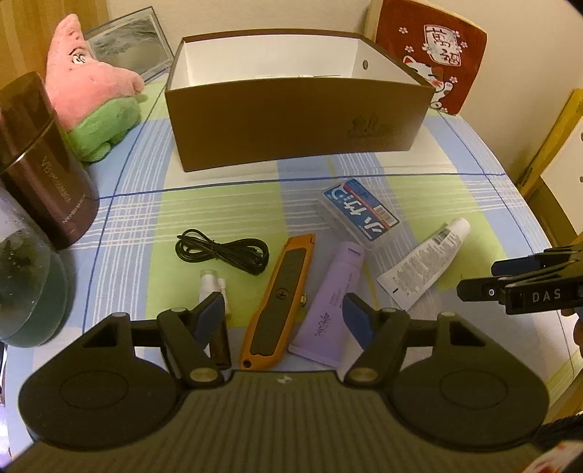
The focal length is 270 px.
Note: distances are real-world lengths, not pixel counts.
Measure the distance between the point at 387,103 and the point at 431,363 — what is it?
1.062ft

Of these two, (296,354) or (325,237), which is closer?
(296,354)

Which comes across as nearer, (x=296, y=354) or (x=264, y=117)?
(x=296, y=354)

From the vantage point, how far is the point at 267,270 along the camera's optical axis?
25.8cm

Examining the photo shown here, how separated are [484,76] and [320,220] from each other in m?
0.946

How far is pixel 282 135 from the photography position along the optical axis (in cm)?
31.5

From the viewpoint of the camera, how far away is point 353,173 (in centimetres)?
34.4

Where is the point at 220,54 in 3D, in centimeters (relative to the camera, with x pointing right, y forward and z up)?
(-11.5, 40.4, 31.8)

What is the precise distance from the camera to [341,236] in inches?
11.13

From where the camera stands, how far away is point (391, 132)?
13.53 inches

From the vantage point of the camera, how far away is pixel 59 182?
0.675ft

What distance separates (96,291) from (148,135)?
0.851 ft

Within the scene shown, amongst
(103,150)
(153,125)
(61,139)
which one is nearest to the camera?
(61,139)

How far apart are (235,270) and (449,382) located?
0.224m

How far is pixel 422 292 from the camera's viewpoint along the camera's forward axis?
24.4 cm

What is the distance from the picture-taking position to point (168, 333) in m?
0.079

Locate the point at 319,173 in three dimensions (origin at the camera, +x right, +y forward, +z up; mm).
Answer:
(44, 339, 73)

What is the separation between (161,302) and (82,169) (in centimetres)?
18.8

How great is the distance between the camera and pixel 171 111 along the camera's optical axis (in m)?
0.249

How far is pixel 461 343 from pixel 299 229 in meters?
0.226

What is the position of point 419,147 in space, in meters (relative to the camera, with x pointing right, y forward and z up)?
(0.222, 0.394, 0.139)

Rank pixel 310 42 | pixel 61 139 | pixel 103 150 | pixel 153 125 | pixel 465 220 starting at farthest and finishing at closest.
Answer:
pixel 310 42 > pixel 153 125 > pixel 103 150 > pixel 465 220 > pixel 61 139

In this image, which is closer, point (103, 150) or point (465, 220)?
point (465, 220)
